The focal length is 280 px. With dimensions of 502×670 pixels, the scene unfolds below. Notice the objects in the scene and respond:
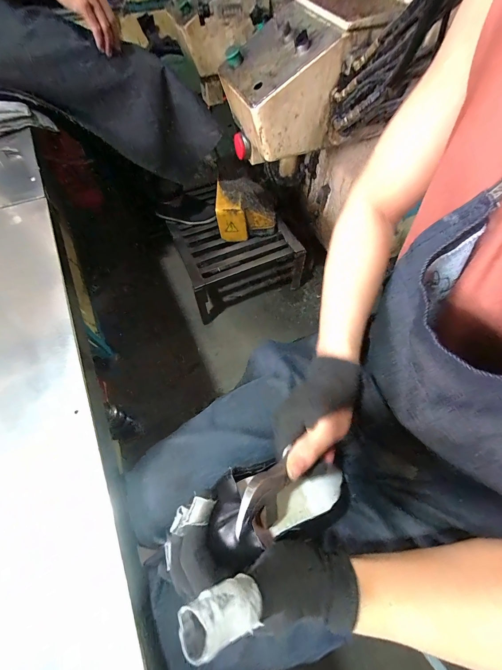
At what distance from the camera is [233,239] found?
3.629 ft

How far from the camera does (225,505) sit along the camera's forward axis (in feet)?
0.751

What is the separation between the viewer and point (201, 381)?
42.57 inches

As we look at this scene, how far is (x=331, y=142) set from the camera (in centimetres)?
72.4

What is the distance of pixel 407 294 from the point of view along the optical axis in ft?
0.982

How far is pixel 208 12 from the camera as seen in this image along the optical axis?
73.9 cm

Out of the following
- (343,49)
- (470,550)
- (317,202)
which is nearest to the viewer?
(470,550)

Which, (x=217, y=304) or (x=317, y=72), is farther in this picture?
(x=217, y=304)

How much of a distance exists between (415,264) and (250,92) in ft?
1.901

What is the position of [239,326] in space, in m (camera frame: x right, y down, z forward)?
(-0.050, -0.038, 1.230)

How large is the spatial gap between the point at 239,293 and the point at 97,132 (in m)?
0.752

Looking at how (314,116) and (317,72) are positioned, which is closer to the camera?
(317,72)

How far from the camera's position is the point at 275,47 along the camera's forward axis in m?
0.609

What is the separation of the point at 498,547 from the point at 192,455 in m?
0.292

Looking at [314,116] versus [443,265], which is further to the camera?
[314,116]

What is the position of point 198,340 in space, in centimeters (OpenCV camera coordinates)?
(-22.3, 2.5, 117.4)

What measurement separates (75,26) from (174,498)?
98.6 cm

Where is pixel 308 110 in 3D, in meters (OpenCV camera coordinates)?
(0.132, -0.512, 0.630)

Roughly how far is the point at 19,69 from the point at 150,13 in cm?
87.4

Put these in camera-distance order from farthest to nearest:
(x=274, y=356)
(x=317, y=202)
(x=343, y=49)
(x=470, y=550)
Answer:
(x=317, y=202)
(x=343, y=49)
(x=274, y=356)
(x=470, y=550)

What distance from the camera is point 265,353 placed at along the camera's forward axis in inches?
18.88

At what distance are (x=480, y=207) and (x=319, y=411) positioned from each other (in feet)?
0.677

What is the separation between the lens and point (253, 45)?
0.651m
